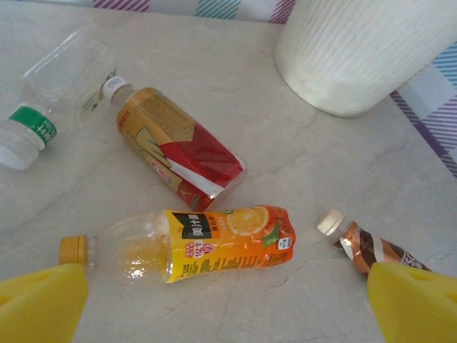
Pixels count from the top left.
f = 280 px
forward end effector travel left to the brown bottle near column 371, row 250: 0.174 metres
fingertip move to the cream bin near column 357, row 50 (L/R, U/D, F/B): Right 0.186 metres, up 0.055 metres, forward 0.355 metres
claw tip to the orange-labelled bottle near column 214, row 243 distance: 0.149 metres
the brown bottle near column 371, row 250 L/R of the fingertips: Right
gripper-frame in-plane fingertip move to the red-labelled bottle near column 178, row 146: Left 0.045 metres, down 0.025 metres
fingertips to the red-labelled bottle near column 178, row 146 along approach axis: 0.188 metres
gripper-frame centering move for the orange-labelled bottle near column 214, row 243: Left 0.009 metres, down 0.087 metres
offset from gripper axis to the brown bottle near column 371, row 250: Right 0.165 metres, down 0.144 metres
